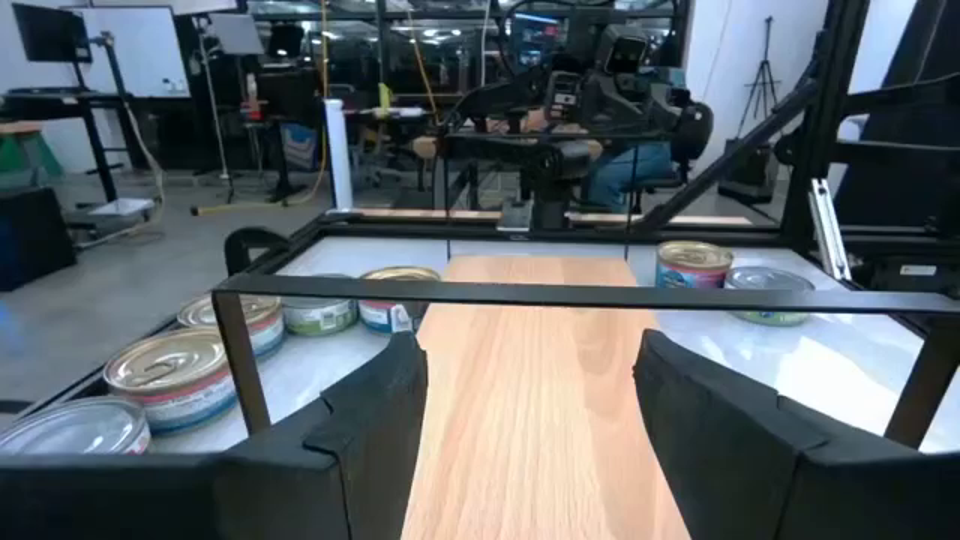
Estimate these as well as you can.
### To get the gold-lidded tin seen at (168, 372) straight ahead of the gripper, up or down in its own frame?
down

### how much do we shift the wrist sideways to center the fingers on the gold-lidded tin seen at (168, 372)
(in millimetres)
left 238

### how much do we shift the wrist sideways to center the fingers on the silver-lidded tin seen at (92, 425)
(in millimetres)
left 247

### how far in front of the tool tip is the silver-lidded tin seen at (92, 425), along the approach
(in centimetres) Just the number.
14.3

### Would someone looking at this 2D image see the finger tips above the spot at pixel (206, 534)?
yes

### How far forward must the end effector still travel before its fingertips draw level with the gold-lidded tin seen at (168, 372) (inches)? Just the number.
8.0

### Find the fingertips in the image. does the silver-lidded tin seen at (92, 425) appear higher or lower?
lower

